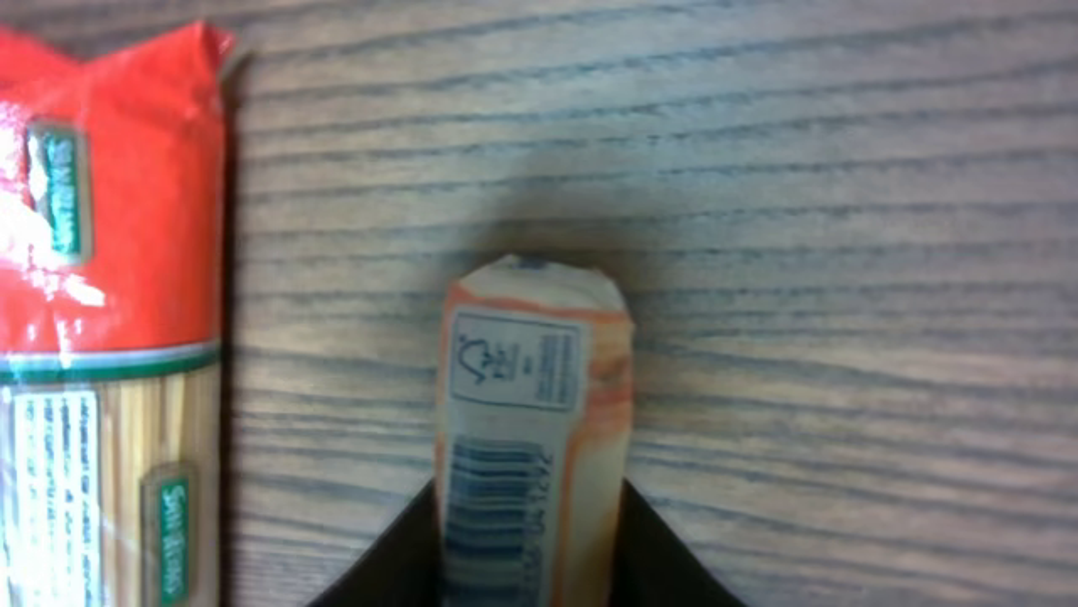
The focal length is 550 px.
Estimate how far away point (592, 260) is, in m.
0.118
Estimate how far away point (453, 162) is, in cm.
11.8
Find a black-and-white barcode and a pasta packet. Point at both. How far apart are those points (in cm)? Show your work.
Black-and-white barcode: at (499, 469), depth ≈ 6.9 cm
Pasta packet: at (536, 326), depth ≈ 6.9 cm
Difference in the image plane ≈ 1.9 cm
Depth difference = 6.9 − 6.9 = 0.0 cm
Straight-line distance = √(difference in the image plane² + depth difference²) = √(1.9² + 0.0²) = 1.9 cm
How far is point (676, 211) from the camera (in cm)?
11.6
